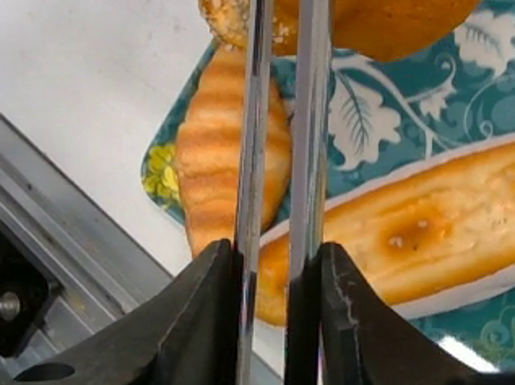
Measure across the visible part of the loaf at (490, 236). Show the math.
True size ≈ 7.0 cm
Edges: (461, 148), (508, 288)
Size in the image = √((508 - 461)² + (288 - 148)²) = 148 px
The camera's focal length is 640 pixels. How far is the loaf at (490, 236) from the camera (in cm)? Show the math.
Depth = focal length × true size / size in the image = 640 × 7.0 / 148 = 30.3 cm
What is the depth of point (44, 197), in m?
0.477
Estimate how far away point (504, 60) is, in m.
0.348
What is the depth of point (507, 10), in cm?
35.1
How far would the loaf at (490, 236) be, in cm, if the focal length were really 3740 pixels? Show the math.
Depth = focal length × true size / size in the image = 3740 × 7.0 / 148 = 176.9 cm
